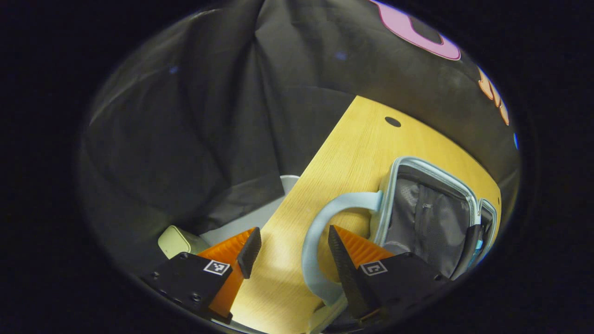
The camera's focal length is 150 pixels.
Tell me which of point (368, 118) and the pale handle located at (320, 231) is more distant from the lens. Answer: Point (368, 118) is further.
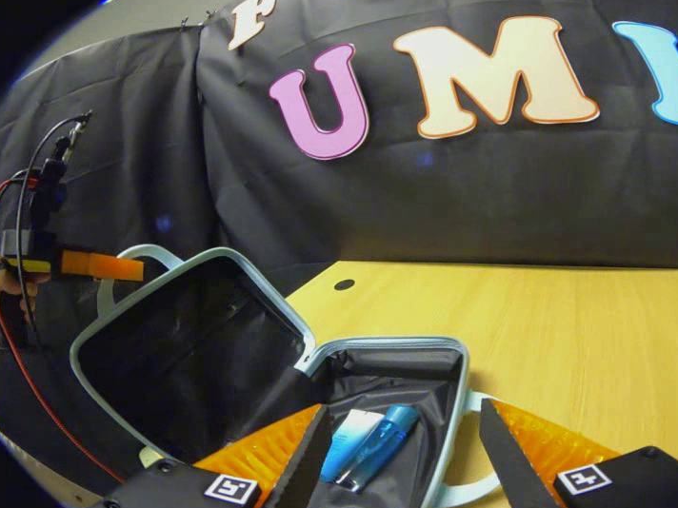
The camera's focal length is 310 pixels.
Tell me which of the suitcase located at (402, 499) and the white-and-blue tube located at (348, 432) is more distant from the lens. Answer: The white-and-blue tube is further.
